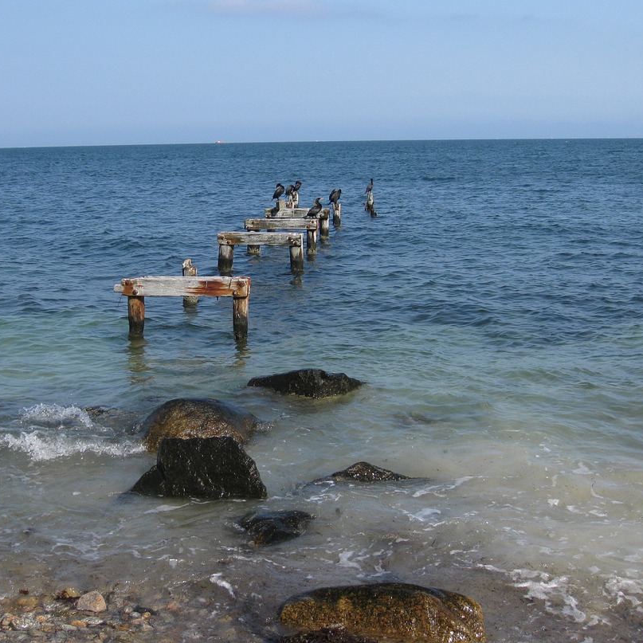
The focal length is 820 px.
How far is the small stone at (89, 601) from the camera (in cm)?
594.5
